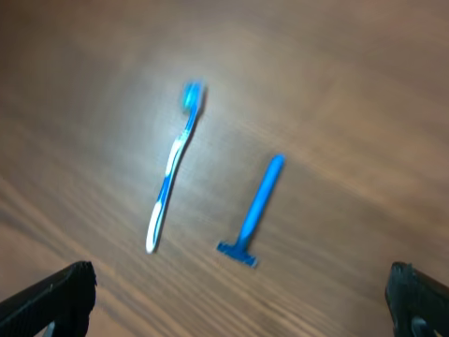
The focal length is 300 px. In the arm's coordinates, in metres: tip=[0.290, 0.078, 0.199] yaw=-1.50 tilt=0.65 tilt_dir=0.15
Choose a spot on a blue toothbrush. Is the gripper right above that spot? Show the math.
Blue toothbrush: at (193, 89)
Going straight down, the gripper lands at: (253, 243)
Gap right in the image ≈ -0.067 m
Gap up in the image ≈ 0.164 m
Image right, in the arm's axes = (cos(yaw), sin(yaw)) = (cos(-1.50), sin(-1.50)) = (0.071, -0.997)
Image up, in the arm's axes = (-sin(yaw), cos(yaw)) = (0.997, 0.071)
Move = gap right × image right + gap up × image up = -0.067 × (0.071, -0.997) + 0.164 × (0.997, 0.071) = (0.159, 0.078) m
Goal = tip + move = (0.290, 0.078) + (0.159, 0.078) = (0.449, 0.156) m
Length of the move = √(0.159² + 0.078²) = 0.177 m
Lined up (within 0.02 m)? 0.177 ≥ 0.02, so no
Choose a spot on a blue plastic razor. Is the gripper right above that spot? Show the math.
Blue plastic razor: at (235, 251)
Going straight down, the gripper lands at: (253, 243)
Gap right in the image ≈ -0.017 m
Gap up in the image ≈ -0.008 m
Image right, in the arm's axes = (cos(yaw), sin(yaw)) = (cos(-1.50), sin(-1.50)) = (0.071, -0.997)
Image up, in the arm's axes = (-sin(yaw), cos(yaw)) = (0.997, 0.071)
Move = gap right × image right + gap up × image up = -0.017 × (0.071, -0.997) + (-0.008) × (0.997, 0.071) = (-0.009, 0.016) m
Goal = tip + move = (0.290, 0.078) + (-0.009, 0.016) = (0.281, 0.094) m
Length of the move = √((-0.009)² + 0.016²) = 0.018 m
Lined up (within 0.02 m)? 0.018 < 0.02, so yes
